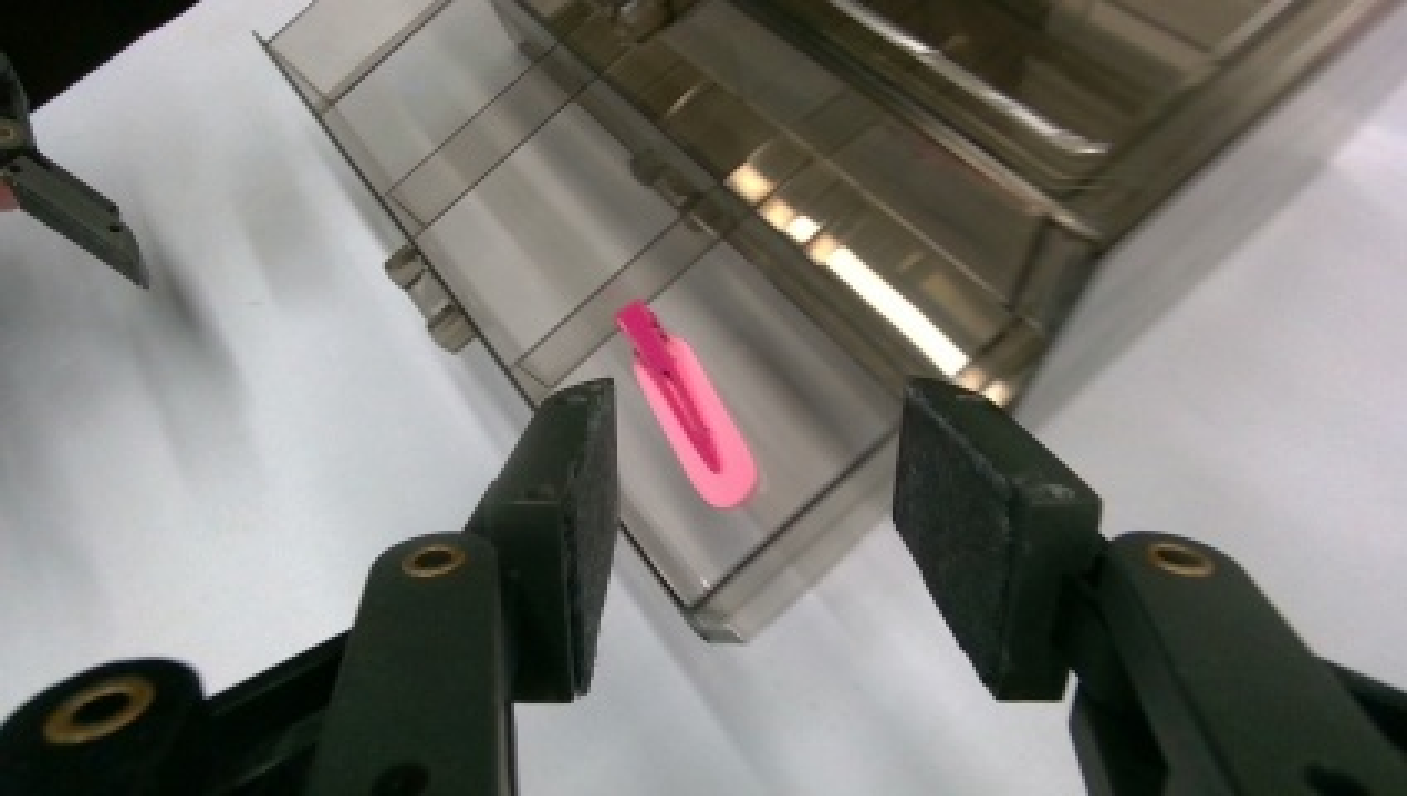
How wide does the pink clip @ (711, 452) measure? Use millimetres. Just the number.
14
